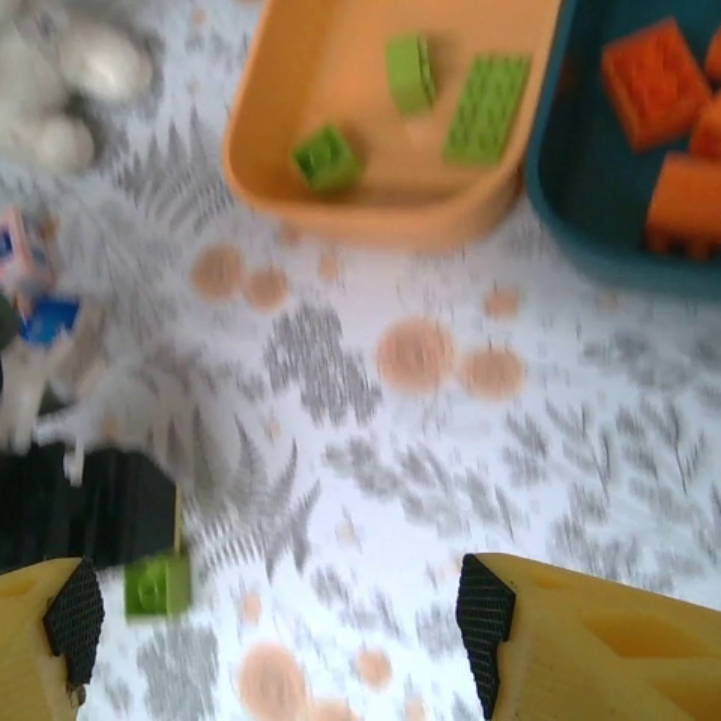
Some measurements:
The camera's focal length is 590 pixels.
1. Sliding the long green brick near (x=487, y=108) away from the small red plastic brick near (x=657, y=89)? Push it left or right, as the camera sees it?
left
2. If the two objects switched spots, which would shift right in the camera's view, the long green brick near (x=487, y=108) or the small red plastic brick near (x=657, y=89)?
the long green brick
